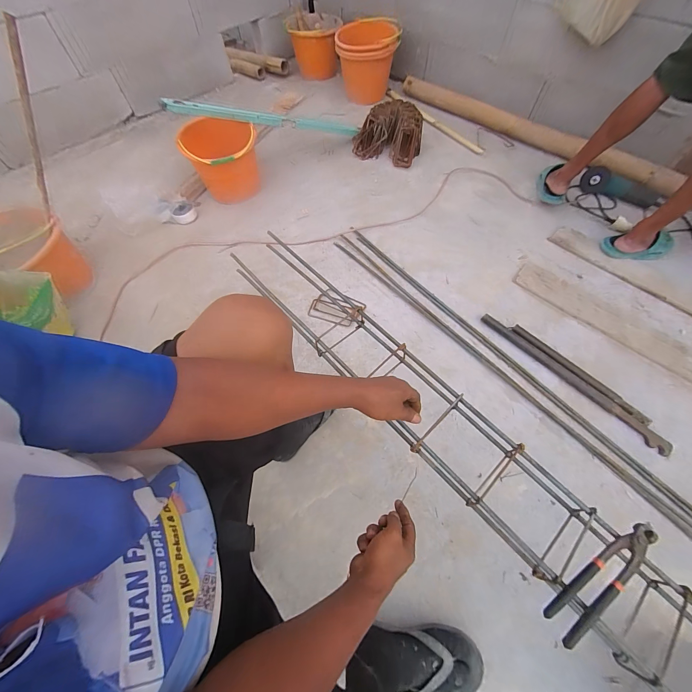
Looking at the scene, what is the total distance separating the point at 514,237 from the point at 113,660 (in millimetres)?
1394

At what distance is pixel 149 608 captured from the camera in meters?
0.236

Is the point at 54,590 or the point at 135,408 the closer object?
the point at 54,590

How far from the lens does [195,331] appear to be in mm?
385

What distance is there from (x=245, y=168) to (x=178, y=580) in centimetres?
165.3

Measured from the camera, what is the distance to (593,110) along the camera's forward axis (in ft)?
4.285

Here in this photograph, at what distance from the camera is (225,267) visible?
1.151 meters

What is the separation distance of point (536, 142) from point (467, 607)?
194.3 centimetres

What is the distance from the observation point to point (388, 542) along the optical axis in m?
0.418

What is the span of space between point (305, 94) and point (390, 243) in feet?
5.622

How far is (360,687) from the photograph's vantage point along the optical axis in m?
0.512

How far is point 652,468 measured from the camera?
2.445 feet

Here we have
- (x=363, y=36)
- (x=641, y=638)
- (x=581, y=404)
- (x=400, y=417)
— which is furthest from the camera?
(x=363, y=36)

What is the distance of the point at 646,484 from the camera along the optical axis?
723mm

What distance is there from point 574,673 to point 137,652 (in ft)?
2.639

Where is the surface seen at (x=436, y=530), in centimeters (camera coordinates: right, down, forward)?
(20.9, 42.7, 69.2)

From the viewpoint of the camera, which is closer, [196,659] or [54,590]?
[54,590]

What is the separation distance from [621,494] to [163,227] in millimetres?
1733

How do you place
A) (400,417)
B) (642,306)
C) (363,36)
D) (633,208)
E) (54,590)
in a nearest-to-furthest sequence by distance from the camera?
(54,590) → (400,417) → (642,306) → (633,208) → (363,36)

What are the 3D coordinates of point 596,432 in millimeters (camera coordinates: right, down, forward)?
(658, 228, 785)

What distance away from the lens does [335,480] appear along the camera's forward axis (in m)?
0.750

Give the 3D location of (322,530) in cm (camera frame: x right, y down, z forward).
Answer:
(-5.4, 42.8, 69.4)

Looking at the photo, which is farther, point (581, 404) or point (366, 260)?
point (366, 260)
